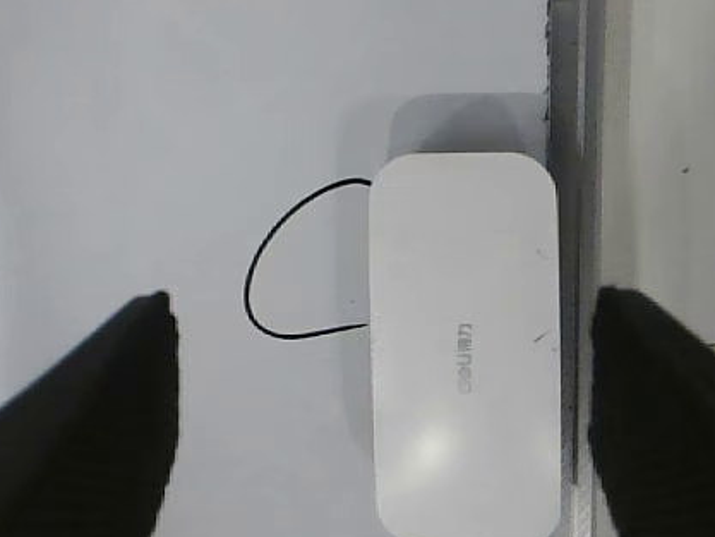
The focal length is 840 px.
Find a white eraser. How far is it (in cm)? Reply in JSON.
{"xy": [462, 223], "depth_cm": 27.7}
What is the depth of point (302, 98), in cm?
30.0
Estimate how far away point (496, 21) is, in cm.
29.0
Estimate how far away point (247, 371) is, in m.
0.310
